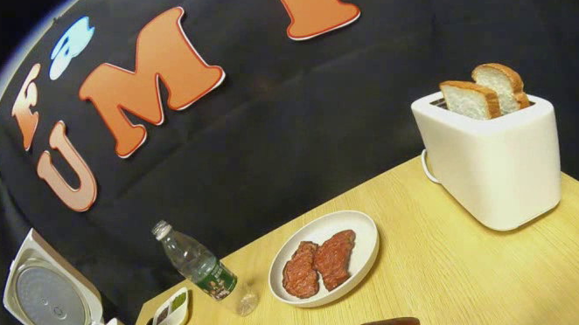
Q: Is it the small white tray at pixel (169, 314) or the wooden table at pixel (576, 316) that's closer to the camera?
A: the wooden table
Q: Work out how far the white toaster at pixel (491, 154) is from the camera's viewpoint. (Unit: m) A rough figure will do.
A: about 0.22 meters
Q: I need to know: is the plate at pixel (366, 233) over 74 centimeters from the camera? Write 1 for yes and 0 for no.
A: 0
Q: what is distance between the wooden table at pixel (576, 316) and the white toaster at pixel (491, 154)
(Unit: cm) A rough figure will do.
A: about 20 centimeters
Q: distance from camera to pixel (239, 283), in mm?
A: about 423 millimeters
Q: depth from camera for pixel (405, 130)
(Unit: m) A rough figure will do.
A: about 0.60 meters
